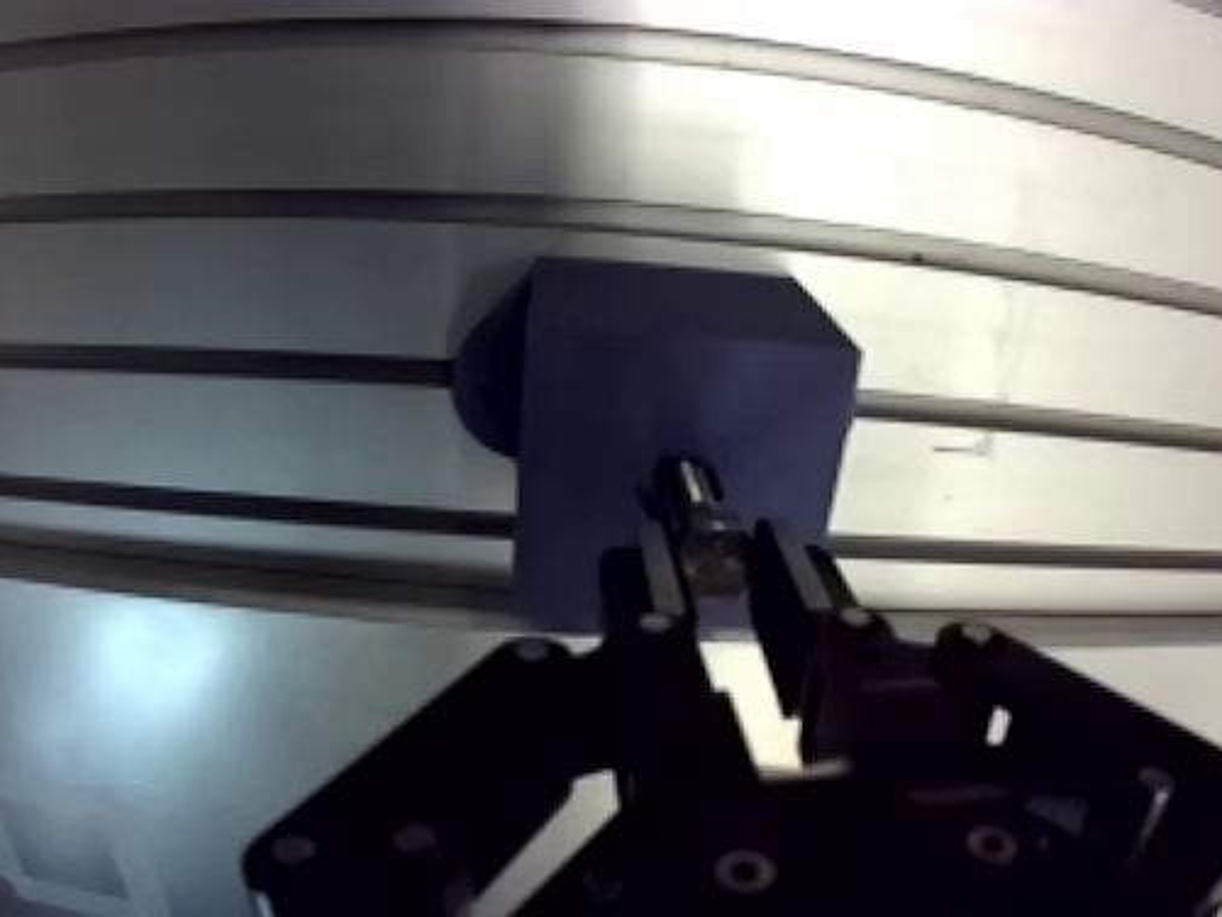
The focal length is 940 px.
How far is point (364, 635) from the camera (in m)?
0.30
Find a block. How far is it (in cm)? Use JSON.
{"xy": [618, 391], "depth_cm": 20.5}
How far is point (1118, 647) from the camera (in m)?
0.30
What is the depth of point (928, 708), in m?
0.11
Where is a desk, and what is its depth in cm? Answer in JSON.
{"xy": [132, 271], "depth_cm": 26.4}
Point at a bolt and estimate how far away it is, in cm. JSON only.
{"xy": [696, 518], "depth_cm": 18.5}
